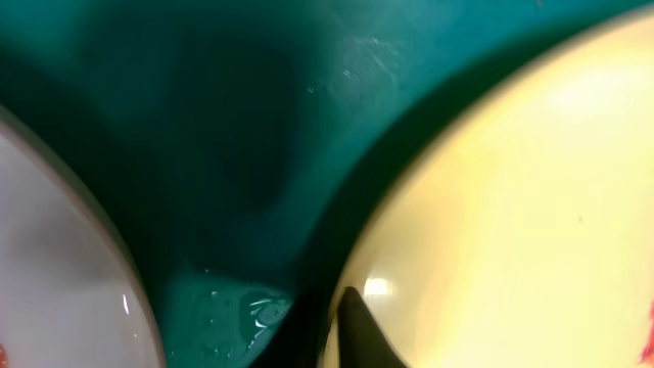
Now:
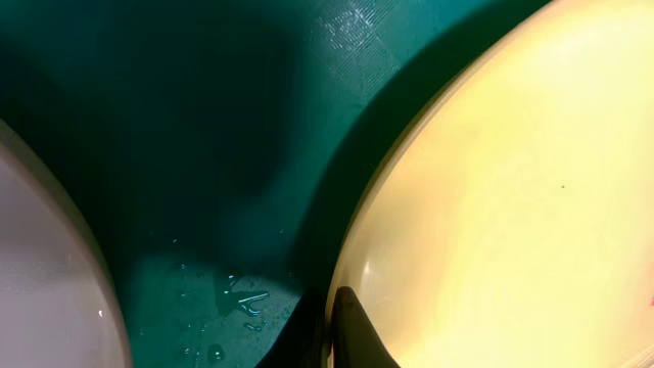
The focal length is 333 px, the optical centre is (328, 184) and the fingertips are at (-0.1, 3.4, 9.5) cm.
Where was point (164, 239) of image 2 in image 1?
[187, 255]
